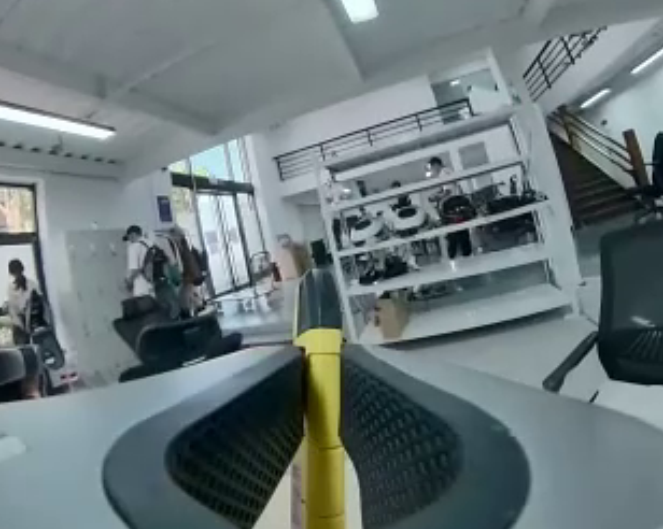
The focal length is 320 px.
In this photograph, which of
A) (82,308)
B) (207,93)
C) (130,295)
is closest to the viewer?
(207,93)

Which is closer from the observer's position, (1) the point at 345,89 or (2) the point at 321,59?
(2) the point at 321,59

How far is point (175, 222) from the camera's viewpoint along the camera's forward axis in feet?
16.454

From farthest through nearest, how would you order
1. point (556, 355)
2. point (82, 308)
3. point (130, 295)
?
1. point (130, 295)
2. point (82, 308)
3. point (556, 355)

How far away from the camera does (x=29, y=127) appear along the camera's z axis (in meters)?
2.431

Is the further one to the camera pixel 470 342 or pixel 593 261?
pixel 593 261

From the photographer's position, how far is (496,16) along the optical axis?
95.51 inches

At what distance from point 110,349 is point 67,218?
1769mm

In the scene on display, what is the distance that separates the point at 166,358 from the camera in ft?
3.701

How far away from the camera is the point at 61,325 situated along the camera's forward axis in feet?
10.834

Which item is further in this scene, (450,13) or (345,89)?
(345,89)

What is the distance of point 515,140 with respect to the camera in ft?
9.205

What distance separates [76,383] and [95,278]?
4.070ft

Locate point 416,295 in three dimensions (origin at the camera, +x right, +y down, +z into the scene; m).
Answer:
(0.925, 0.356, 3.559)

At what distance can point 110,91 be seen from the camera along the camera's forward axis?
2177mm

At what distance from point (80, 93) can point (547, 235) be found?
4265 millimetres

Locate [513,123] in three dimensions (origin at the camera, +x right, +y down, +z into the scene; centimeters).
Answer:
(180.0, -130.0, 272.0)

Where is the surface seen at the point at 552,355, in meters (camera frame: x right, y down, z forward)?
(1.536, 0.704, 2.087)

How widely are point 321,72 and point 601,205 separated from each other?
202.74 inches

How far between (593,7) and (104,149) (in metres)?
6.150

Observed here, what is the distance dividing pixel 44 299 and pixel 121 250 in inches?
44.90

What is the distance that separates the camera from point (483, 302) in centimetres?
309.0

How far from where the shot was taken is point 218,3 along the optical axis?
5.356 feet
